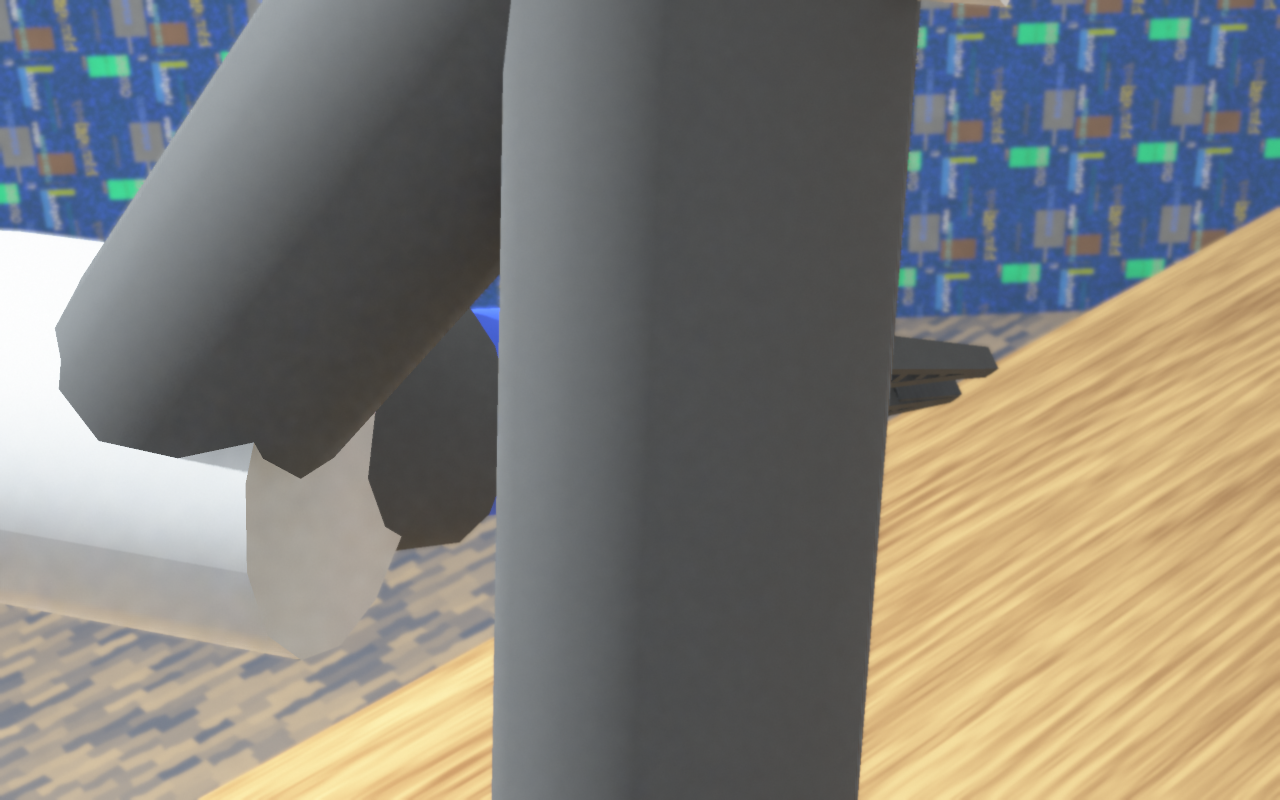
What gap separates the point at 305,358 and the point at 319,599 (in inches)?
2.89

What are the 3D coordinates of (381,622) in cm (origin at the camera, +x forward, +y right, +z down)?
(249.5, -31.6, 27.2)

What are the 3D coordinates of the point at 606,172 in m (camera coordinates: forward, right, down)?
(0.278, -0.005, -0.031)

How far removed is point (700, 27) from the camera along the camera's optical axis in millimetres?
268

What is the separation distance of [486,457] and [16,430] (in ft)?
0.34

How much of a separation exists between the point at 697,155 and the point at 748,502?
0.166ft

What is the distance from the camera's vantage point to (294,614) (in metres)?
0.40

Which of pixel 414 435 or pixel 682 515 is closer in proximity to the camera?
pixel 682 515

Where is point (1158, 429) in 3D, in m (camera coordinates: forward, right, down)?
(1.106, 0.281, 0.016)

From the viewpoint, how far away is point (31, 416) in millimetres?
388

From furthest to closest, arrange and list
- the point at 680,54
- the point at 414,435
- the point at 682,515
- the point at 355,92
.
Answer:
the point at 414,435 > the point at 355,92 > the point at 682,515 > the point at 680,54

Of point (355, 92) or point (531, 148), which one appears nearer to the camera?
point (531, 148)

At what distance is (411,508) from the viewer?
43.8cm

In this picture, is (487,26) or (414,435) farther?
(414,435)

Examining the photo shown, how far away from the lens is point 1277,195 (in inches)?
122.02

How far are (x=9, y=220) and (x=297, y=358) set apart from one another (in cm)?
285.5

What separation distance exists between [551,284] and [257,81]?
7.1cm

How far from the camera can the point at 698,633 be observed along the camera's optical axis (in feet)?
0.97

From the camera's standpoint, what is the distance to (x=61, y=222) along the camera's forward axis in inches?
120.45

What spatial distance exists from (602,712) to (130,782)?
205.0 cm

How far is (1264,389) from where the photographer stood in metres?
1.14

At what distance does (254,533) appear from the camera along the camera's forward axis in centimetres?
37.9

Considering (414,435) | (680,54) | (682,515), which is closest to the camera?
(680,54)
